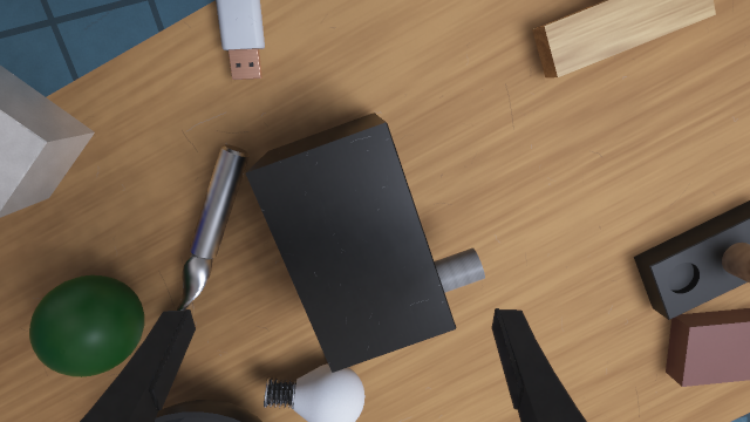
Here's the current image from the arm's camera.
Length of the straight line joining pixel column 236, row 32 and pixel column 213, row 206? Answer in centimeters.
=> 7.3cm.
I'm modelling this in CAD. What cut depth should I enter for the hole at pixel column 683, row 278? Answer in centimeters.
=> 0.4cm.
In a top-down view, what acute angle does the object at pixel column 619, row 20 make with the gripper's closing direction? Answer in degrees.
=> 21 deg.
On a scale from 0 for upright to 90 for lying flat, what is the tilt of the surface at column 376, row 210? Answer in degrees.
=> 90 deg.
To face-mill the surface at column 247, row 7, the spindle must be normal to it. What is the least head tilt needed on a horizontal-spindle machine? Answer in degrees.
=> 87 deg.
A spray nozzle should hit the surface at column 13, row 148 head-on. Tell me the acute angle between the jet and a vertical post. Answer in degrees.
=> 0 deg.
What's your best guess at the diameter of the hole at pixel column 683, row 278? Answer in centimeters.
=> 1.6cm.
